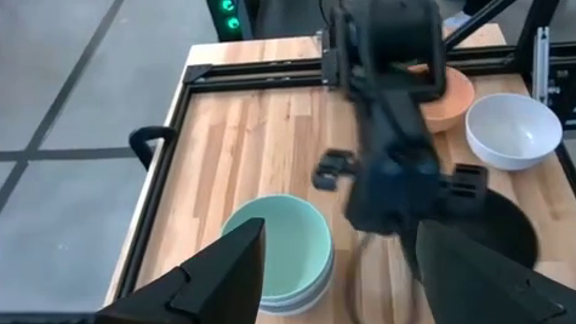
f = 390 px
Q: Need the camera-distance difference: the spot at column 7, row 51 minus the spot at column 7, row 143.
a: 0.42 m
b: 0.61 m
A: b
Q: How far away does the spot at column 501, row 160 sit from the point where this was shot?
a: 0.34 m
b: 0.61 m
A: b
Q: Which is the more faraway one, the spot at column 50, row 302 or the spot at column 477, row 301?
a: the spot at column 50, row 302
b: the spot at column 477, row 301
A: a
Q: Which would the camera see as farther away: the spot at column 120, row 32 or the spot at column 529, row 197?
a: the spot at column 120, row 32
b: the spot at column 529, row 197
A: a
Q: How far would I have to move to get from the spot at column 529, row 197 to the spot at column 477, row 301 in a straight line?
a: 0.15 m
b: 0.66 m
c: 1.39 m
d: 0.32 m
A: b
